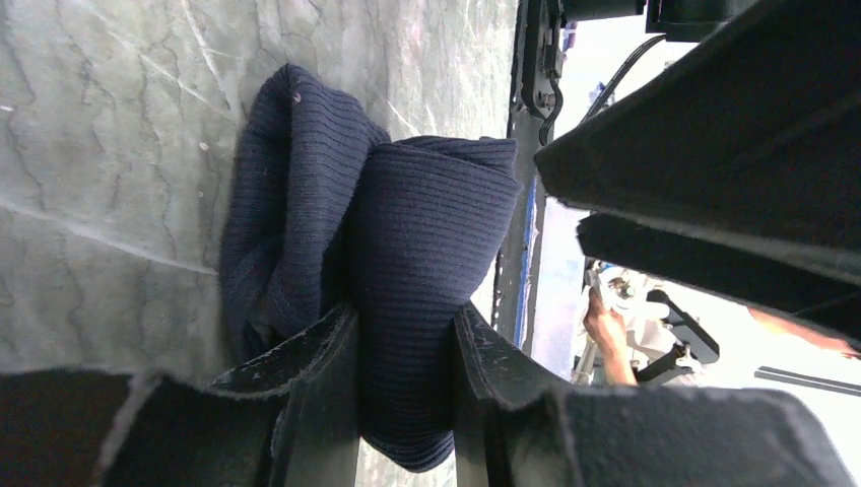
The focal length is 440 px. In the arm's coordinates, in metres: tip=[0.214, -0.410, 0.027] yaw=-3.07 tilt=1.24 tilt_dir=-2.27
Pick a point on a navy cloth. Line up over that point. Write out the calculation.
Navy cloth: pixel (369, 217)
Going straight down, the gripper lands at: (367, 291)
Offset right in the picture ≈ -0.034 m
Offset up in the picture ≈ 0.030 m
Picture right, in the arm's axes = (cos(yaw), sin(yaw)) = (cos(-3.07), sin(-3.07)) = (-0.997, -0.072)
Picture up, in the arm's axes = (-sin(yaw), cos(yaw)) = (0.072, -0.997)
Move = offset right × picture right + offset up × picture up = -0.034 × (-0.997, -0.072) + 0.030 × (0.072, -0.997) = (0.036, -0.027) m
New position = tip + move = (0.214, -0.410) + (0.036, -0.027) = (0.250, -0.437) m
Length of the move = √(0.036² + (-0.027)²) = 0.045 m
Lined up already (within 0.02 m)? 0.045 ≥ 0.02, so no
